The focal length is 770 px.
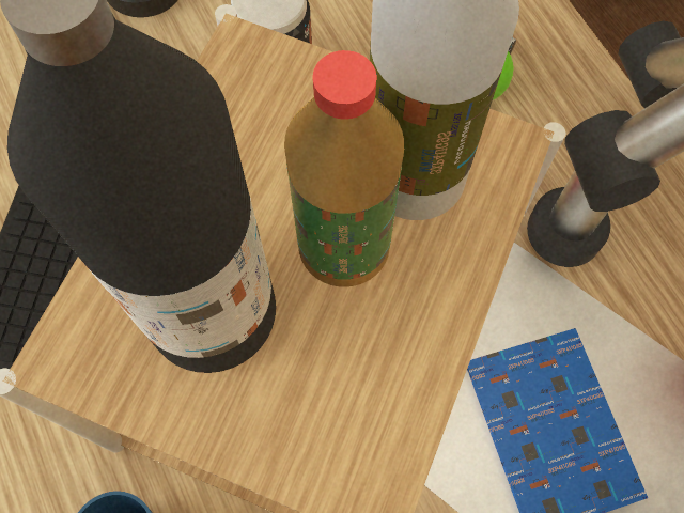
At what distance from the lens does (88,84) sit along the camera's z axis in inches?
10.13

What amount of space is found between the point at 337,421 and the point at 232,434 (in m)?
0.07

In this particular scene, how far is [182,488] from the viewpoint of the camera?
29.38 inches

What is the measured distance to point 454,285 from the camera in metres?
0.53

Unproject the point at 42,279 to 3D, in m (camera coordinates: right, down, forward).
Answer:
(-0.312, 0.024, 0.811)

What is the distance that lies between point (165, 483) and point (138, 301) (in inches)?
16.74

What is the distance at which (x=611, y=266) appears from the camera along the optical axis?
2.730ft

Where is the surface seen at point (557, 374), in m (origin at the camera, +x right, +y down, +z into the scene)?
(0.221, 0.121, 0.776)

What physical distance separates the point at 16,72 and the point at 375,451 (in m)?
0.69

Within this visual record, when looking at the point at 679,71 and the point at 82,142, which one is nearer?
the point at 82,142

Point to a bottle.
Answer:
(141,180)

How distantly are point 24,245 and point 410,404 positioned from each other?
512mm

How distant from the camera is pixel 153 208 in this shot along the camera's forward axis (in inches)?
11.55

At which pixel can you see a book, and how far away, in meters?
(555, 428), 0.755 meters

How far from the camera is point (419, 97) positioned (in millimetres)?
411

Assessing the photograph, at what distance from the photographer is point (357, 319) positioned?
524 millimetres

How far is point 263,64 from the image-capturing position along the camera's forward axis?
60.3cm

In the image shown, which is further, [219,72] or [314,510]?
[219,72]
